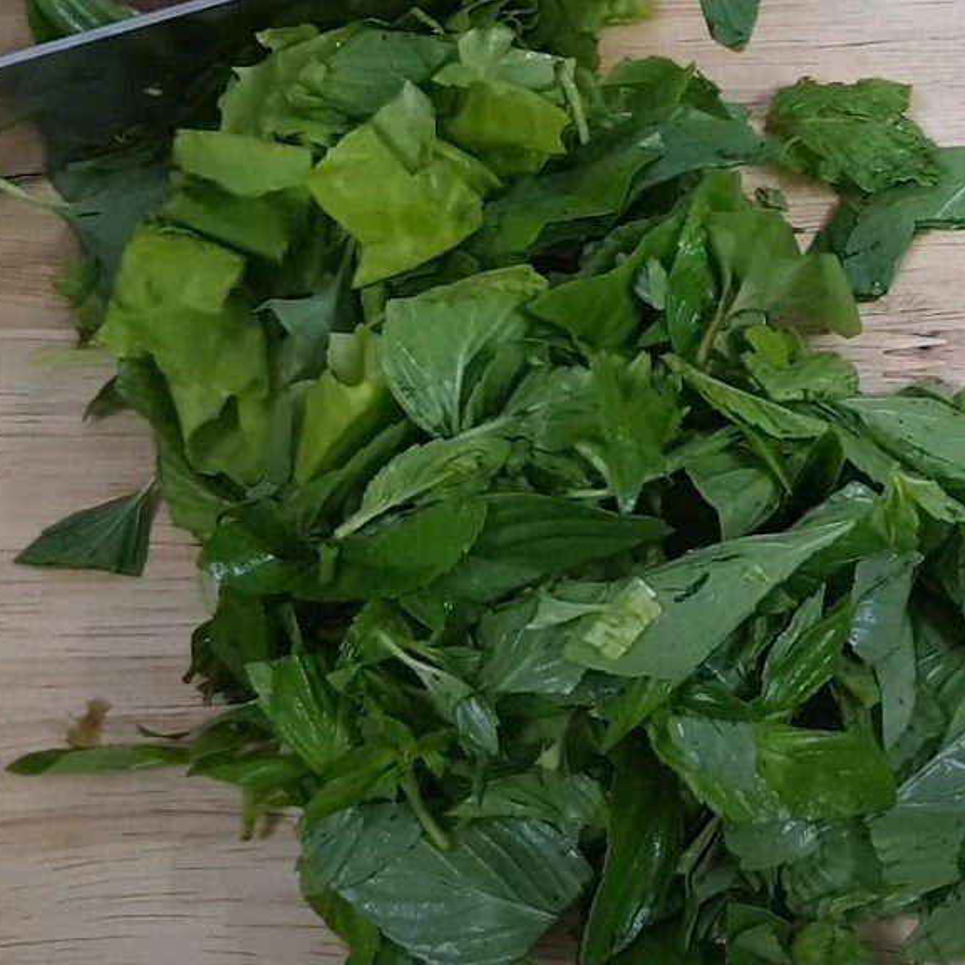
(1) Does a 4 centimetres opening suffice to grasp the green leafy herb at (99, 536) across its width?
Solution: yes
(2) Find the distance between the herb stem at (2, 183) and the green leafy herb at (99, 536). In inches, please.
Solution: around 3.3 inches
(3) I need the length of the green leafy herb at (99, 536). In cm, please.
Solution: around 3.4 centimetres
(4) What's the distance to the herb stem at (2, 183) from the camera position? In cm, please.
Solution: around 48.2 centimetres
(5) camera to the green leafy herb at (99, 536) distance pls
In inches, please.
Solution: around 18.9 inches
